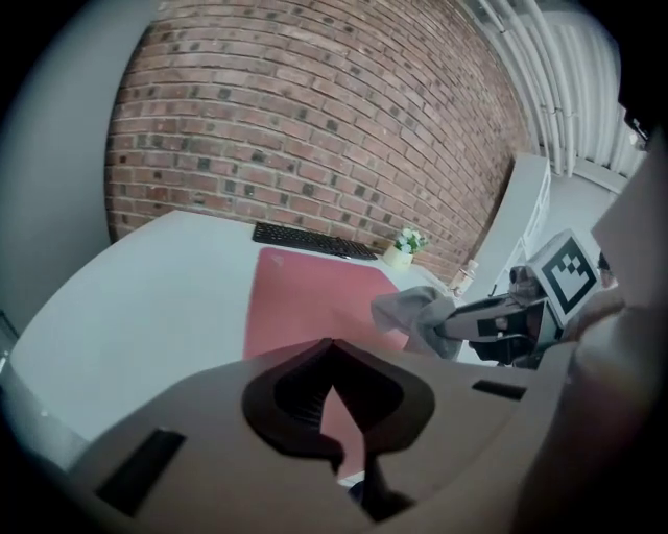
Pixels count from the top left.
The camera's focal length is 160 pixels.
The spot at (212, 276) appears at a camera distance of 9.3 in.
Looking at the spot at (432, 361) and the spot at (424, 128), the camera sits closer to the spot at (432, 361).
The range offset of the spot at (385, 281) beyond the spot at (254, 301) is 9.8 in.
The photo places the spot at (415, 288) at a depth of 7.8 in.
